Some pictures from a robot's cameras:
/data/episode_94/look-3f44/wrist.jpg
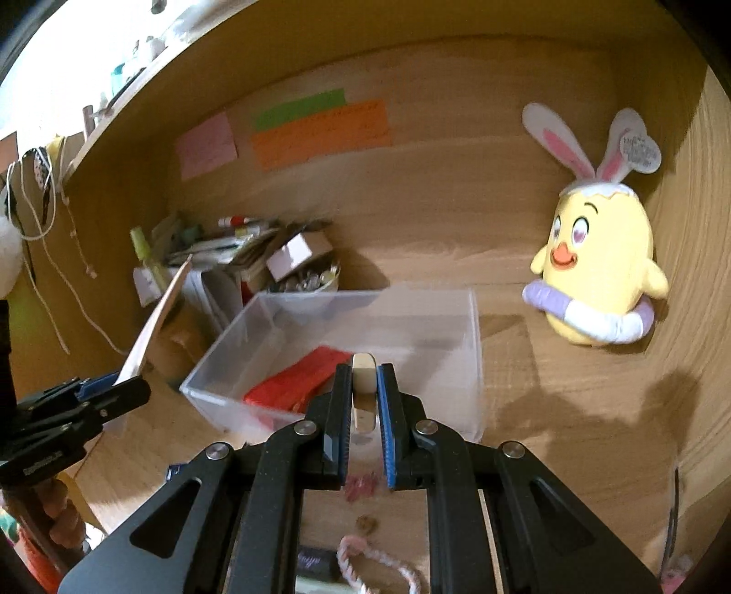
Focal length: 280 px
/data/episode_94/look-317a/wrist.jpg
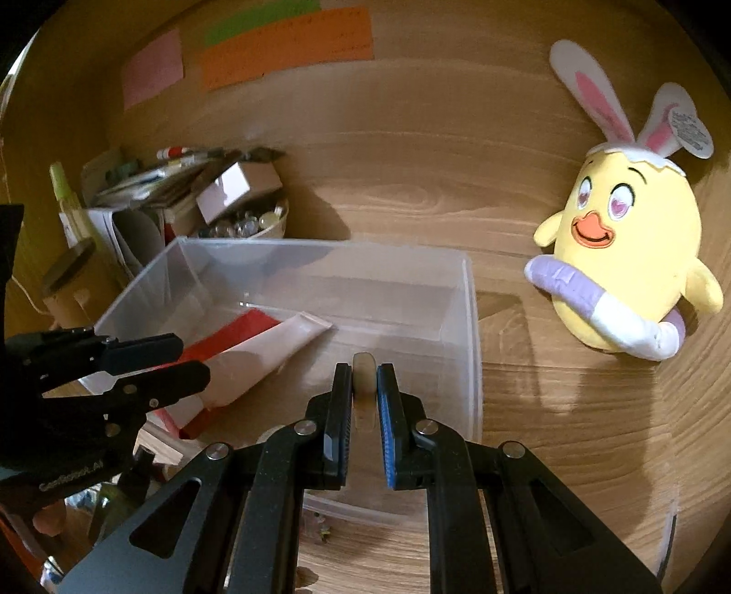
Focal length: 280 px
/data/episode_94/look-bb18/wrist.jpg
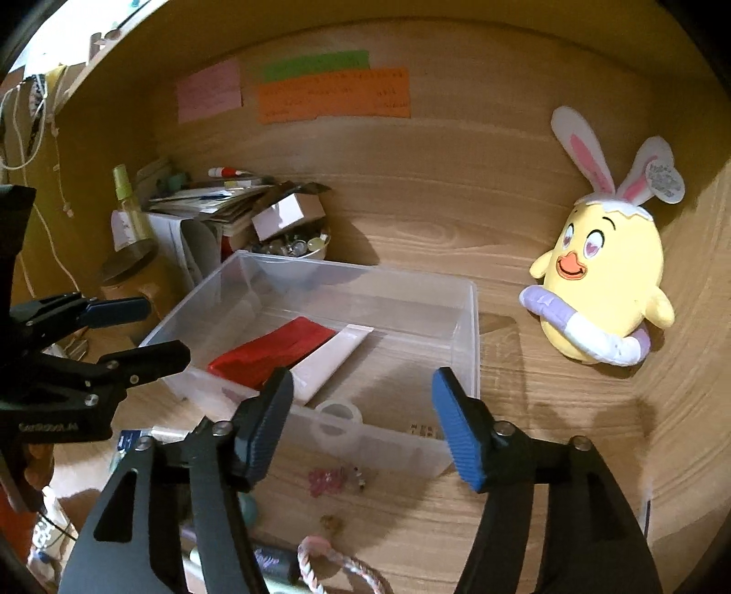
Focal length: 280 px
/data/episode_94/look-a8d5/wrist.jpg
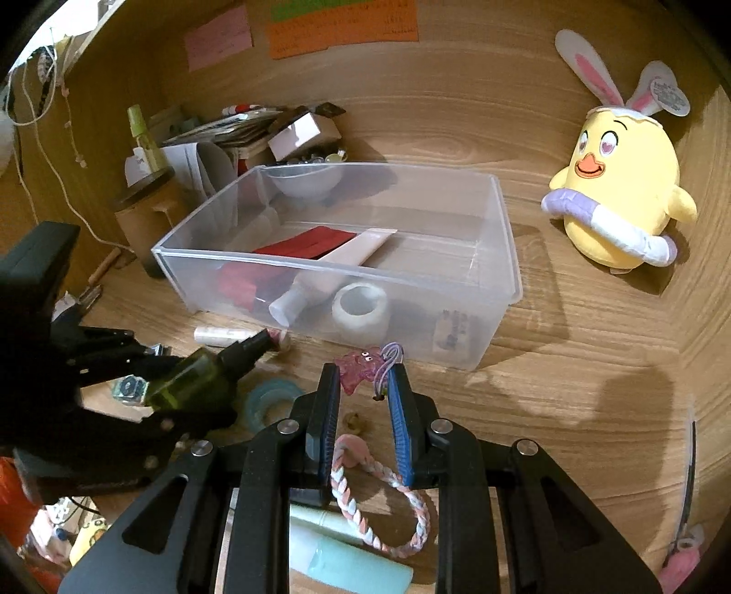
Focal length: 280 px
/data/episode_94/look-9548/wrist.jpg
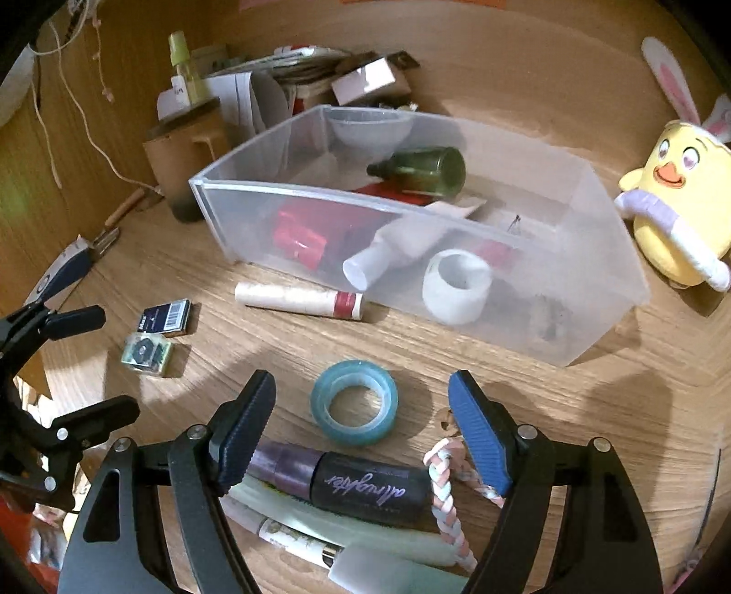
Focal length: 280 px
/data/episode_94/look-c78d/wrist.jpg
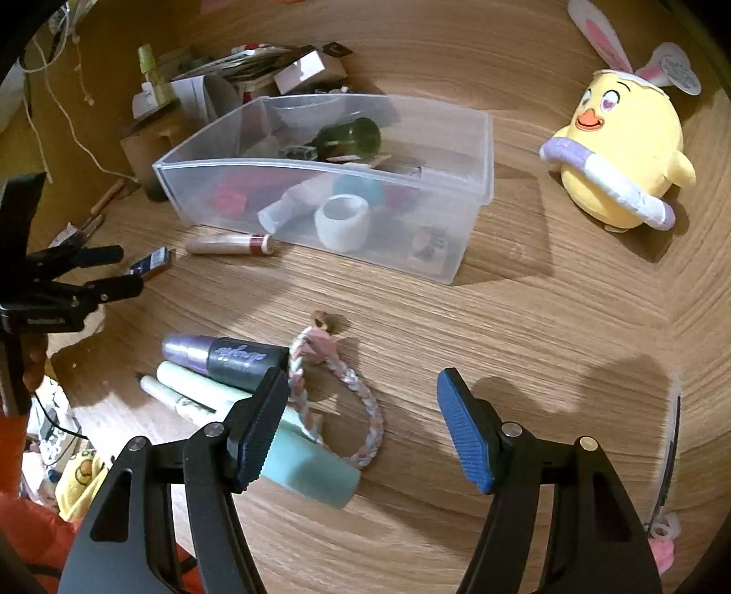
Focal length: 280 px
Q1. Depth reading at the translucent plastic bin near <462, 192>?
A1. ~0.119 metres

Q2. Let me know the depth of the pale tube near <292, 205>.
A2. ~0.170 metres

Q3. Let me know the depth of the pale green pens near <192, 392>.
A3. ~0.131 metres

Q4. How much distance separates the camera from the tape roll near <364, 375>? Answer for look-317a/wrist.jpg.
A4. ~0.121 metres

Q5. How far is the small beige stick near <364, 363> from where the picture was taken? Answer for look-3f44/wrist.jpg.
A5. ~0.123 metres

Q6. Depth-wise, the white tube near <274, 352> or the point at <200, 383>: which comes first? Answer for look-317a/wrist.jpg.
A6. the point at <200, 383>

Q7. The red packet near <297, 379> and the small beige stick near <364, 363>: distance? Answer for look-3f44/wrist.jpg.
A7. ~0.183 metres

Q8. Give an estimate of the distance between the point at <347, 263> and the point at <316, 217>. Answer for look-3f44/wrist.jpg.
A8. ~0.087 metres

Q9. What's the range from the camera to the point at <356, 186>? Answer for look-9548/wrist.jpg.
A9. ~0.259 metres

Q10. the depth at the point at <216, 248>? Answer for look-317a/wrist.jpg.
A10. ~0.218 metres

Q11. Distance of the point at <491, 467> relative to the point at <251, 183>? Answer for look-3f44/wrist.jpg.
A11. ~0.460 metres

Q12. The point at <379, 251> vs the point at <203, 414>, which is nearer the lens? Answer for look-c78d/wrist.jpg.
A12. the point at <203, 414>

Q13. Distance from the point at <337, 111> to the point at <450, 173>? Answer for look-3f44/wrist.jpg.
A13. ~0.167 metres

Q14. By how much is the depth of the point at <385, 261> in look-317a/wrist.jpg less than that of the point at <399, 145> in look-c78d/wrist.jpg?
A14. 0.064 metres

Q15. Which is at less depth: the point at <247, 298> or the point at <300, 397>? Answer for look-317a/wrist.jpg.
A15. the point at <300, 397>

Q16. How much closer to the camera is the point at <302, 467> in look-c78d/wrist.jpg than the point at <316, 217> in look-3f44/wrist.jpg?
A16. 0.306 metres

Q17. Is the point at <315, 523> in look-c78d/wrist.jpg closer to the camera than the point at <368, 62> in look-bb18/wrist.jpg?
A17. yes

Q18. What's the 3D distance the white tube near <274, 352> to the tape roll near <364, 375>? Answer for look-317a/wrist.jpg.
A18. ~0.100 metres

